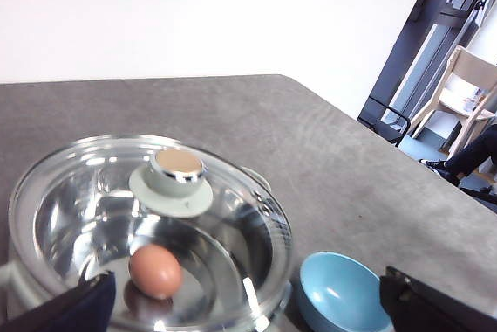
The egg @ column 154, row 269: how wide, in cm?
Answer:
Roughly 5.5 centimeters
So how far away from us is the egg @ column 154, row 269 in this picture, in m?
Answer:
Roughly 0.365 meters
